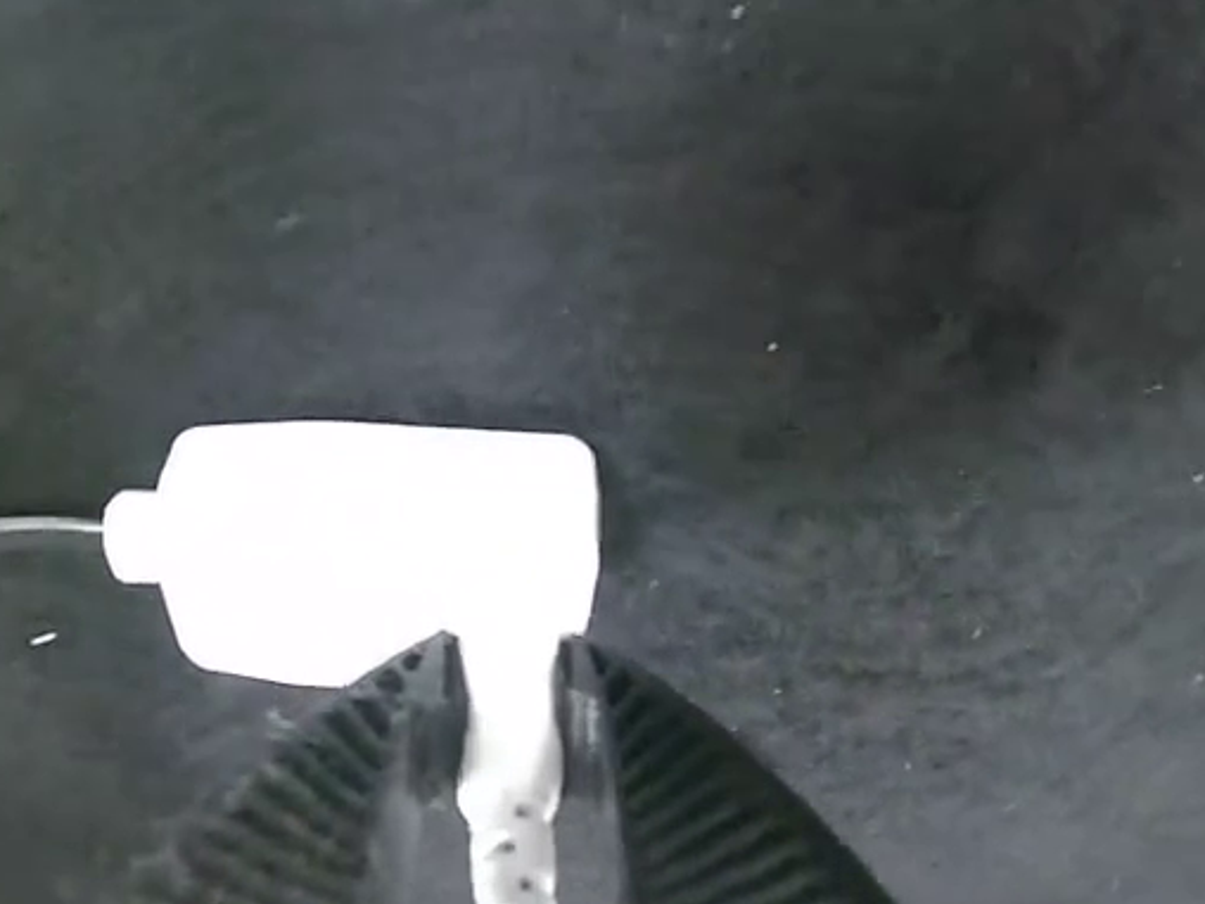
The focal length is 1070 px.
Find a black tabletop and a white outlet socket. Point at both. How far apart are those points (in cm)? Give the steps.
Black tabletop: pixel (954, 328), depth ≈ 12.0 cm
White outlet socket: pixel (373, 544), depth ≈ 13.1 cm
Difference in the image plane ≈ 7.1 cm
Depth difference = 13.1 - 12.0 = 1.1 cm
Distance = √(difference in the image plane² + depth difference²) = √(7.1² + 1.1²) = 7.2 cm
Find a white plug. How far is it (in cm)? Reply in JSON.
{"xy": [508, 803], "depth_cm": 12.1}
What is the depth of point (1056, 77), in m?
0.100
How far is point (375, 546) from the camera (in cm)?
13.1
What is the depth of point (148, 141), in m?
0.102
